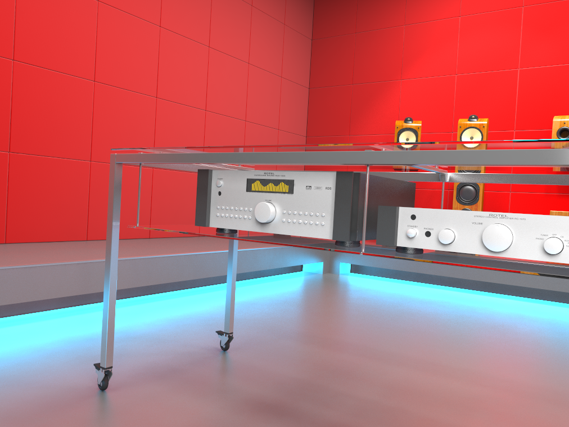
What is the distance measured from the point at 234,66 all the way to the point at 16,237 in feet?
7.36

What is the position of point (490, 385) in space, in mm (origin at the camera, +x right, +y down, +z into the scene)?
(683, 570, 1655)

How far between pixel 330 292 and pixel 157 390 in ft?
6.17

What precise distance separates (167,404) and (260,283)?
205 cm

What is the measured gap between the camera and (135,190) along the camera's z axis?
343 centimetres

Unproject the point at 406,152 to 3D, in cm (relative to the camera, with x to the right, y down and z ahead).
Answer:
(22, -11, 91)

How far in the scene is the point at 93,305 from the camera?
2472 millimetres

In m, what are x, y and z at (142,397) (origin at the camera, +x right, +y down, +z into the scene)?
(-0.40, 0.51, 1.40)

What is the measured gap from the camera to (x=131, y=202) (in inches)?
134

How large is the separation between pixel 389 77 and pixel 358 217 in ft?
12.9

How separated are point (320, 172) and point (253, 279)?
8.50ft

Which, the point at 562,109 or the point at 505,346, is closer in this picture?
the point at 505,346

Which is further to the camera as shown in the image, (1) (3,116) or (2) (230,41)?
(2) (230,41)

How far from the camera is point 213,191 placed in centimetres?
123

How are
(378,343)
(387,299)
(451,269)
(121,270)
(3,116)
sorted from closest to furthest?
1. (378,343)
2. (121,270)
3. (3,116)
4. (387,299)
5. (451,269)

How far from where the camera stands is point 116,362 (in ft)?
5.49

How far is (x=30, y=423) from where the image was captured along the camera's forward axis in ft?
3.95

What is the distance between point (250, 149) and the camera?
1.15 m

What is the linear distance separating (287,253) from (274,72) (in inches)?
76.3

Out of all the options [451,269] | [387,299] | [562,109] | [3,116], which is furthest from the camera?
[562,109]

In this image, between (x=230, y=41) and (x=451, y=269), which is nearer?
(x=451, y=269)

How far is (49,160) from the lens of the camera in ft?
9.56

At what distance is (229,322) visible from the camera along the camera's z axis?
1.83m
